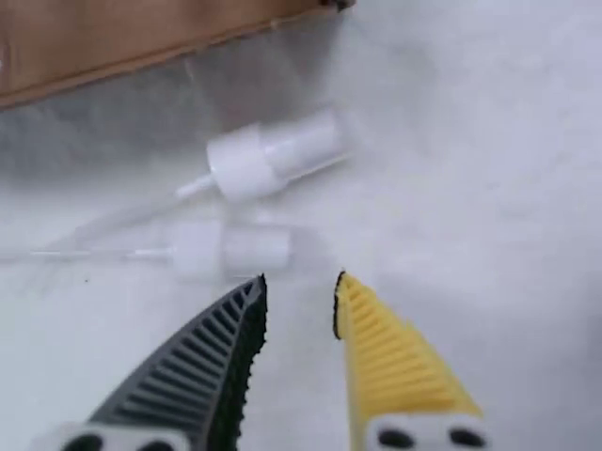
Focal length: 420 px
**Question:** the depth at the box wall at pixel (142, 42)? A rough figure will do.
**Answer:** 0.13 metres

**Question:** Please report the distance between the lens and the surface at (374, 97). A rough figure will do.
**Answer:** 0.13 metres

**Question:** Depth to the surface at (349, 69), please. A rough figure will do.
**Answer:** 0.13 metres

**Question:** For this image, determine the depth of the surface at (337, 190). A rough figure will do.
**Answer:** 0.15 metres

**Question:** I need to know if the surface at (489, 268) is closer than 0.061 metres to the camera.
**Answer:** no

